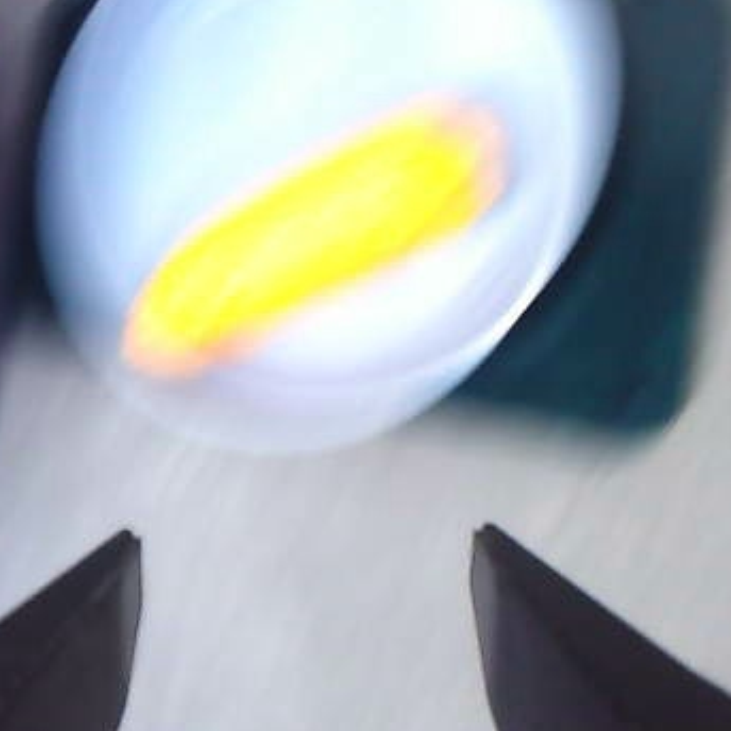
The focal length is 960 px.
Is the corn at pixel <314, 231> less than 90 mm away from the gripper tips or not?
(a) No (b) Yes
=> (a) No
